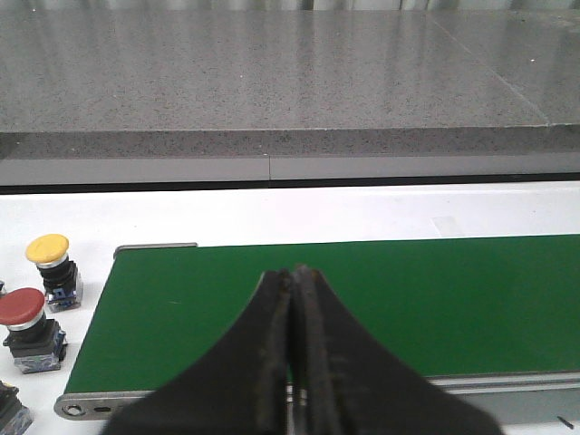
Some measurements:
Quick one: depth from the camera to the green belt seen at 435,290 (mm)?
Approximately 391 mm.
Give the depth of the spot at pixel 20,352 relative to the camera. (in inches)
15.0 in.
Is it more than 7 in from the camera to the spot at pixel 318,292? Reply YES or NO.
NO
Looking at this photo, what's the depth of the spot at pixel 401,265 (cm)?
Close to 41.7 cm.
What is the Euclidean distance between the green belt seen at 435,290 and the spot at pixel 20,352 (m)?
About 0.360 m apart.
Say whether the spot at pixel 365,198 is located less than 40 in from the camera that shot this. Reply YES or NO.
YES
